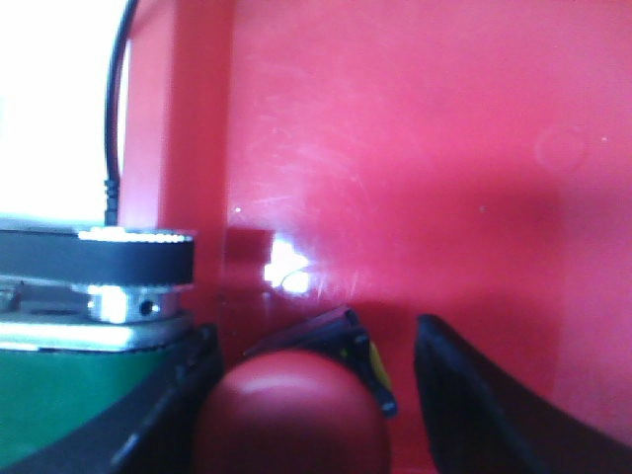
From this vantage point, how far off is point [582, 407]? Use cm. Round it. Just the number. 16
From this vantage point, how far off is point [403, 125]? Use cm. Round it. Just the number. 17
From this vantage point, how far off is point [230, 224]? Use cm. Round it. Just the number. 17
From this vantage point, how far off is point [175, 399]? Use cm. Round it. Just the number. 8
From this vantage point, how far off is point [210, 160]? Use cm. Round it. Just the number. 16
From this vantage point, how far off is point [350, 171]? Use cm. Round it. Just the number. 17
